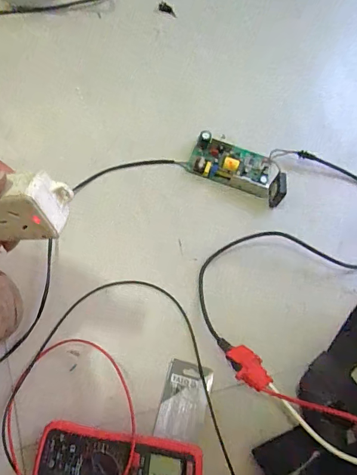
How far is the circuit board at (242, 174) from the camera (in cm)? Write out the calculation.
Endpoints: (193, 148), (287, 190)
Real size ~ 16.1 cm
Apparent size = sqrt((287 - 193)**2 + (190 - 148)**2) = 103 px
Focal length ~ 370 px
Distance = focal length * real size / apparent size = 370 * 16.1 / 103 = 57.8 cm
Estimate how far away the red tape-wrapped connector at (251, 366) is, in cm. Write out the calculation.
Endpoints: (235, 346), (261, 392)
Real size ~ 6.4 cm
Apparent size = sqrt((261 - 235)**2 + (392 - 346)**2) = 53 px
Distance = focal length * real size / apparent size = 370 * 6.4 / 53 = 44.7 cm
